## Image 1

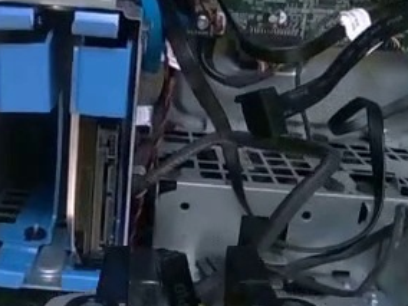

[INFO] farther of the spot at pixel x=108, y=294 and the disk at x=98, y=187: the disk at x=98, y=187
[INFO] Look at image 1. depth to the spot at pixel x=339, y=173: 12.7 inches
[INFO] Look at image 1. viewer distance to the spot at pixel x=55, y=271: 9.3 inches
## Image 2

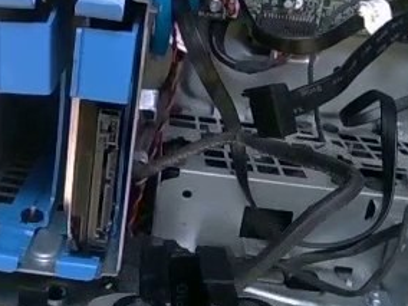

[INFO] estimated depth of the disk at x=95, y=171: 8.6 inches
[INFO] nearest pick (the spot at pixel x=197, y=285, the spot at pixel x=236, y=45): the spot at pixel x=197, y=285
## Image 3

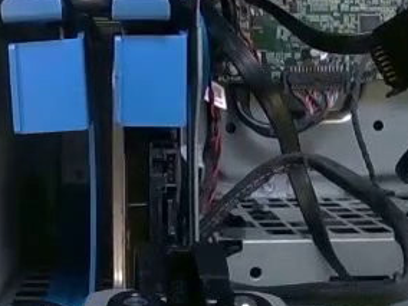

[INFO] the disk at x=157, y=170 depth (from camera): 6.6 inches
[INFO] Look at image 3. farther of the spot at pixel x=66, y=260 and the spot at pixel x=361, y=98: the spot at pixel x=361, y=98
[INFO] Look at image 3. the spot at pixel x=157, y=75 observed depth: 6.3 inches
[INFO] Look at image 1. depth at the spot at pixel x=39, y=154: 13.7 inches
